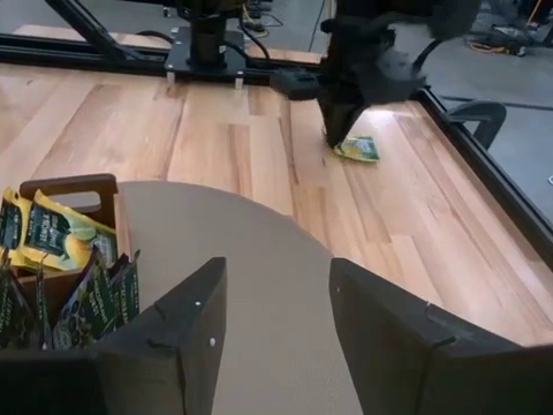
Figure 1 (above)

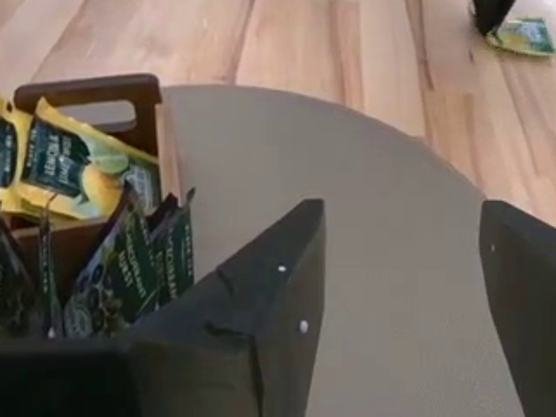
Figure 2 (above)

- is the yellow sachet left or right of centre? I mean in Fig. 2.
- left
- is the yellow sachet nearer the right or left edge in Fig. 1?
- left
